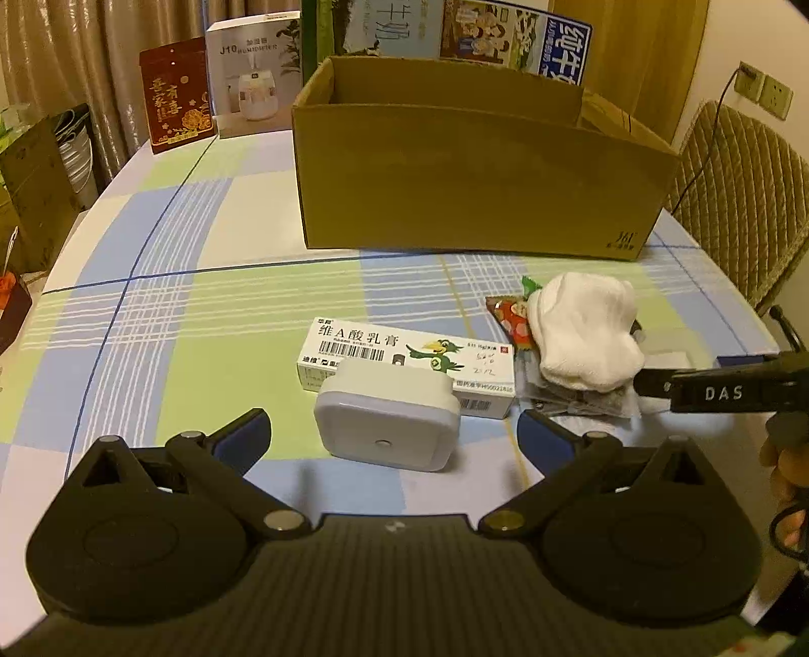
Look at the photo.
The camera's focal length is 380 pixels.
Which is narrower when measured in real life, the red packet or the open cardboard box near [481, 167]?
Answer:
the red packet
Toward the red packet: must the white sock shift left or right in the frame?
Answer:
left
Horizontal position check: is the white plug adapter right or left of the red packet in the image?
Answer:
right
